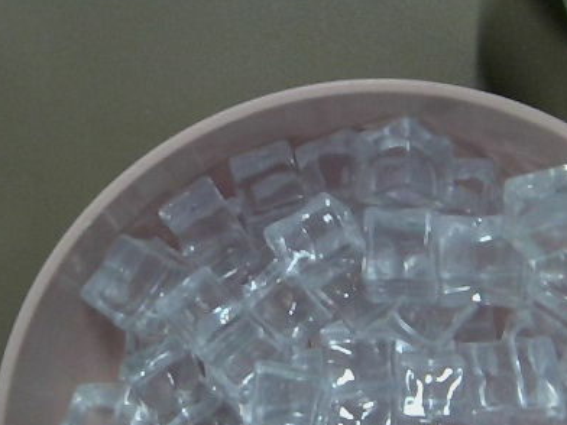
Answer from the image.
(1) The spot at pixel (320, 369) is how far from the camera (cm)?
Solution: 22.4
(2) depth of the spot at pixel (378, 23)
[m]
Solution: 0.268
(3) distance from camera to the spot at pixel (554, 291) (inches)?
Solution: 8.2
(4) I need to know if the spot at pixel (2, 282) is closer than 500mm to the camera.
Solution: yep
